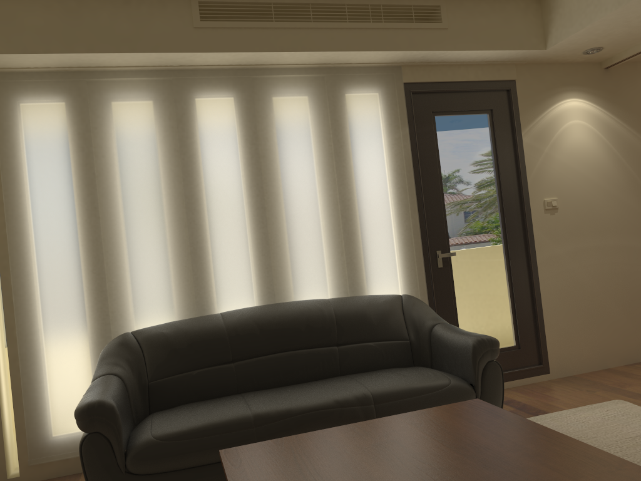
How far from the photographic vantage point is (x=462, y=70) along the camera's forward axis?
14.5 ft

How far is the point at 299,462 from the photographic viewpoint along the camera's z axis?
2017 millimetres

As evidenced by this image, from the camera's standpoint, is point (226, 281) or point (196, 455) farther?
point (226, 281)

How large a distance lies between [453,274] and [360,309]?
1.06 m

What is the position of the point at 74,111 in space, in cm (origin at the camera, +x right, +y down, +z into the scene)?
(-161, -85, 363)

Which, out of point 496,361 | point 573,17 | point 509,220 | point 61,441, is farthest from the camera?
point 509,220

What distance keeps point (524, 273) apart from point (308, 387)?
227cm

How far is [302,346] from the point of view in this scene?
3525 mm

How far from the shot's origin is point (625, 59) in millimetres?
4603

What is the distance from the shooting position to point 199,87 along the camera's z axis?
3856mm

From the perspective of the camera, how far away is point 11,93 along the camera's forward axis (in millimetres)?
3535

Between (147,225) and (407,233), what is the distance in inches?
74.3

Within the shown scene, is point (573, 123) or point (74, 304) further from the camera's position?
point (573, 123)

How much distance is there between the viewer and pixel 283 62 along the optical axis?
12.9 feet

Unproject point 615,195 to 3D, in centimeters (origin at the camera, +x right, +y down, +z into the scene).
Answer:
(254, -39, 478)

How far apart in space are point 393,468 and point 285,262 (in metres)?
2.23

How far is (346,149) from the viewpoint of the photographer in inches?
162

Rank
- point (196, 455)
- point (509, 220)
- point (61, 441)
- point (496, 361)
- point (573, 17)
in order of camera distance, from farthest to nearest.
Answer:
point (509, 220) → point (573, 17) → point (61, 441) → point (496, 361) → point (196, 455)

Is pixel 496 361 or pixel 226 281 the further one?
pixel 226 281

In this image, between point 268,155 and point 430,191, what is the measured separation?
1302 mm

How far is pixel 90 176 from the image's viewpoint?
3.64m

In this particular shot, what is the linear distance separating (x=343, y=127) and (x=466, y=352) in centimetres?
186

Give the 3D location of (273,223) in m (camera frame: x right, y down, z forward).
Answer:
(-0.34, -0.12, 3.95)
